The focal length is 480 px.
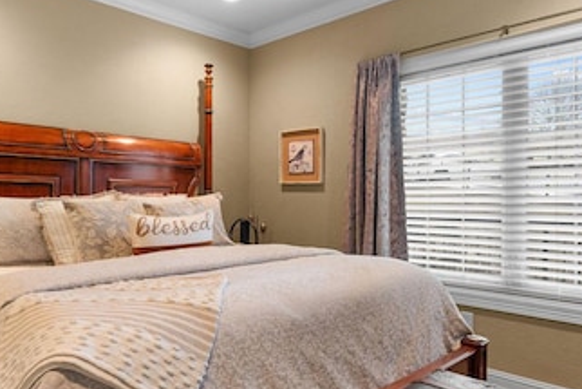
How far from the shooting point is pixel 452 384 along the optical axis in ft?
6.01

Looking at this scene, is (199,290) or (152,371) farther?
(199,290)

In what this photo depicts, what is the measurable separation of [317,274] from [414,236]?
1729mm

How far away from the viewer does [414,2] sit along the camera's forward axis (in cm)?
347

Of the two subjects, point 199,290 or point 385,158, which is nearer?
point 199,290

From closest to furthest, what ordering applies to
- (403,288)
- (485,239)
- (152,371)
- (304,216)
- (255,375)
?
(152,371), (255,375), (403,288), (485,239), (304,216)

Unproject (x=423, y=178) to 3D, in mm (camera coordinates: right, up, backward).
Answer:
(926, 114, -3493)

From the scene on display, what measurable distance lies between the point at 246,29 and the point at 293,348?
3.56 metres

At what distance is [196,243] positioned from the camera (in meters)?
2.71

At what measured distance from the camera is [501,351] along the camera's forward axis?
3.10m

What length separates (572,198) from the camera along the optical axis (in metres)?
2.85

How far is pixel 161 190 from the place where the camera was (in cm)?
379

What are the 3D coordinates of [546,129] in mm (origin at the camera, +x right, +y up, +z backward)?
(1486, 380, -2941)

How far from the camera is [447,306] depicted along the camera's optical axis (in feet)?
7.85

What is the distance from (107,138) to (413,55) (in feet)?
7.43

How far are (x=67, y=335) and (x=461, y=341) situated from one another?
1.90 m

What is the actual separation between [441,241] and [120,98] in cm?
258

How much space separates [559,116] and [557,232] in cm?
67

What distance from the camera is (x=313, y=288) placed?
1790 millimetres

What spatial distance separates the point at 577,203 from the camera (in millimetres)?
2835

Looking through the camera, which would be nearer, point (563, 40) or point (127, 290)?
point (127, 290)

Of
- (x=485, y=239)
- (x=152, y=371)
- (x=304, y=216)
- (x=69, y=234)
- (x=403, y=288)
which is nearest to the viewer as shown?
(x=152, y=371)

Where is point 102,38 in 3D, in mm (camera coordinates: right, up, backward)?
(-1417, 1157, -3534)
